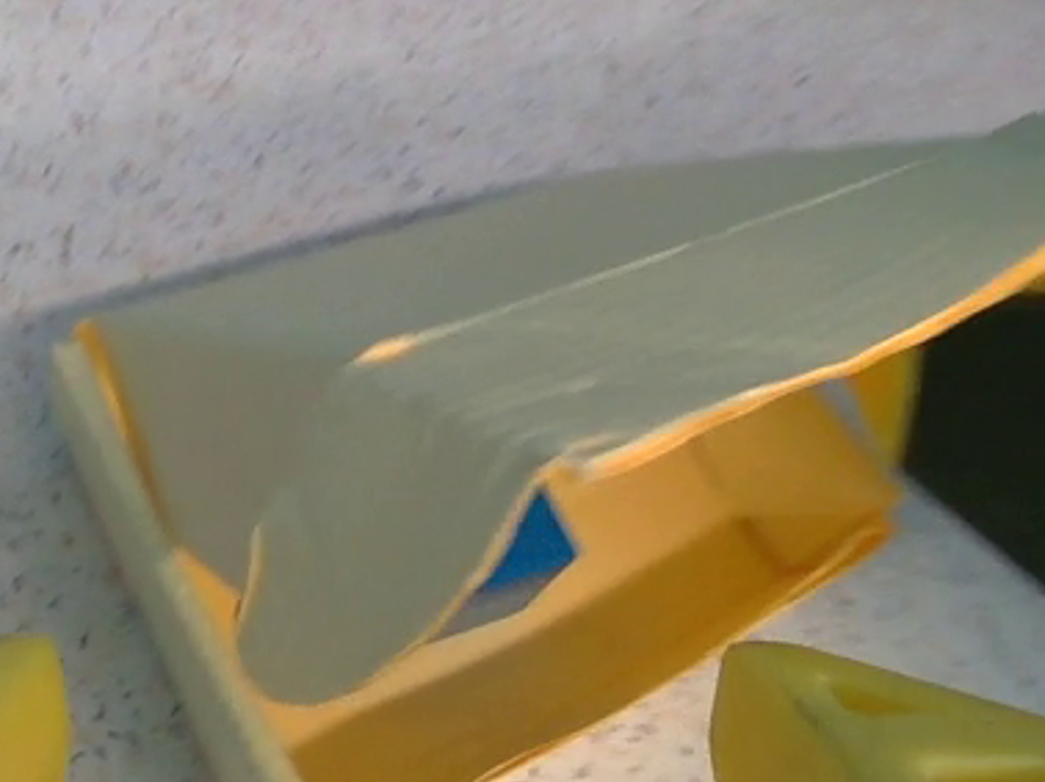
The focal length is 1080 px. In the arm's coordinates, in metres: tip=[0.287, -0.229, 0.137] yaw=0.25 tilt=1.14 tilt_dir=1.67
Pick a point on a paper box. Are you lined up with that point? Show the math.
Paper box: pixel (322, 437)
Spot straight below the gripper: (372, 709)
Gap right in the picture ≈ -0.005 m
Gap up in the picture ≈ 0.028 m
Picture right, in the arm's axes = (cos(yaw), sin(yaw)) = (cos(0.25), sin(0.25)) = (0.969, 0.247)
Picture up, in the arm's axes = (-sin(yaw), cos(yaw)) = (-0.247, 0.969)
Move = gap right × picture right + gap up × picture up = -0.005 × (0.969, 0.247) + 0.028 × (-0.247, 0.969) = (-0.012, 0.026) m
Goal = tip + move = (0.287, -0.229) + (-0.012, 0.026) = (0.275, -0.203) m
Distance to move = √((-0.012)² + 0.026²) = 0.029 m
Lined up (within 0.02 m)? 0.029 ≥ 0.02, so no
